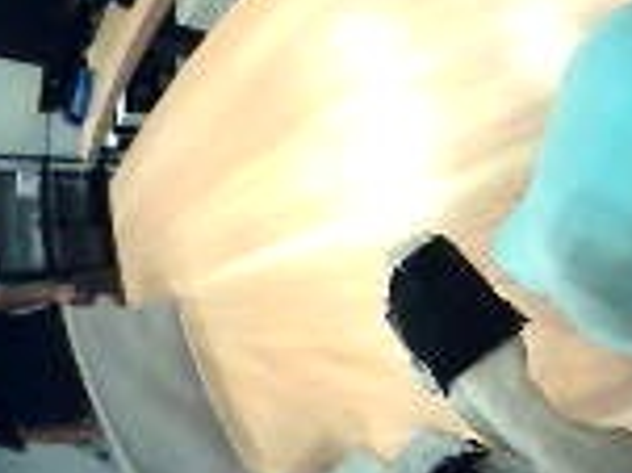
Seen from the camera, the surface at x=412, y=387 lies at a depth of 21 centimetres.
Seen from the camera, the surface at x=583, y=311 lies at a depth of 8 centimetres.
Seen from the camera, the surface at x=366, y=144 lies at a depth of 20 centimetres.
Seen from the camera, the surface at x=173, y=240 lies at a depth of 46 centimetres.
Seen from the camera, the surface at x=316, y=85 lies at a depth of 22 centimetres.
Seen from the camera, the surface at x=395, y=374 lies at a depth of 22 centimetres.
